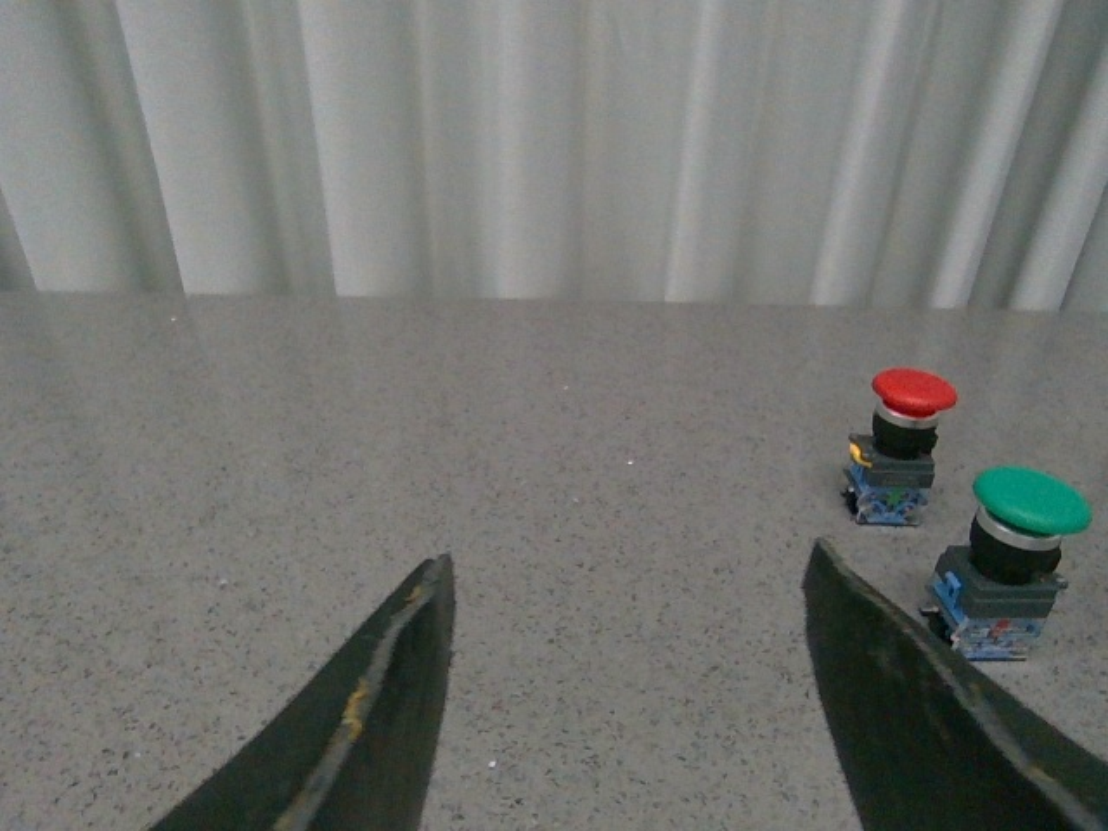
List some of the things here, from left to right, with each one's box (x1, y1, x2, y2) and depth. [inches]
- white curtain: [0, 0, 1108, 310]; 23.7 in
- red push button: [873, 367, 957, 419]; 13.1 in
- green push button: [973, 467, 1091, 537]; 9.9 in

